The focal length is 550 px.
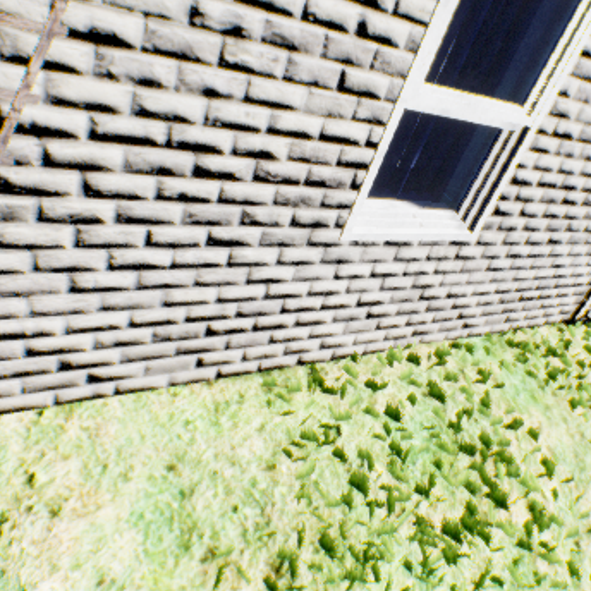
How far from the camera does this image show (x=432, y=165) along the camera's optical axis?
3244mm

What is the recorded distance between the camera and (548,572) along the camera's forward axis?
2836mm

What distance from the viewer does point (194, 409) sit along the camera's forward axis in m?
3.10

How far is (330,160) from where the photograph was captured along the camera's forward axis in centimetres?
249

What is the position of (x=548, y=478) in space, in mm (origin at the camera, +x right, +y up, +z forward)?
(1504, -1081, 3117)

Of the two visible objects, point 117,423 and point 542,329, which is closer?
point 117,423

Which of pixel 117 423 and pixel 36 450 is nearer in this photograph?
pixel 36 450

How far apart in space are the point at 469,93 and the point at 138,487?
2.61 metres

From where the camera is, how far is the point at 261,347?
322 centimetres

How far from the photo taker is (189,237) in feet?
8.17

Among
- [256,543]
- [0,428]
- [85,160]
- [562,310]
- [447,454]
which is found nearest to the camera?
[85,160]

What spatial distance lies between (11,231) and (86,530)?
3.98ft

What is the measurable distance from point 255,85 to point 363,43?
0.47 metres

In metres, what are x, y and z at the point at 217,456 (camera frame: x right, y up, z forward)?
(-0.36, -0.78, 2.89)

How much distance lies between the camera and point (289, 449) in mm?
2963

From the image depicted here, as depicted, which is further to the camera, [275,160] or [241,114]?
[275,160]

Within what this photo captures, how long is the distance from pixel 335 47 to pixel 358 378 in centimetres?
211

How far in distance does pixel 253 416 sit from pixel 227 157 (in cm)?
151

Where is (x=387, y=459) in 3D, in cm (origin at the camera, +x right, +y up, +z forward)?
(53, -90, 306)

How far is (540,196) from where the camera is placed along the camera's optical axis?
337cm

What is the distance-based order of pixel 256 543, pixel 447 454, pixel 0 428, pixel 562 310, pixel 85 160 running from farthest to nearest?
pixel 562 310 → pixel 447 454 → pixel 0 428 → pixel 256 543 → pixel 85 160

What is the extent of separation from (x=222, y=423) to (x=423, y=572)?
1245mm

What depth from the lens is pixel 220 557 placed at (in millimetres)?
2467
